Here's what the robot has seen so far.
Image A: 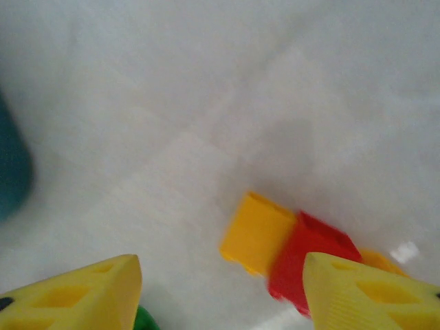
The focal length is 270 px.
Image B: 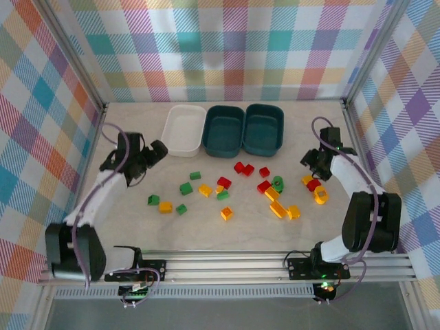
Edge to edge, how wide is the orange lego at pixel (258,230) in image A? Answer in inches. Approx. 1.2 in
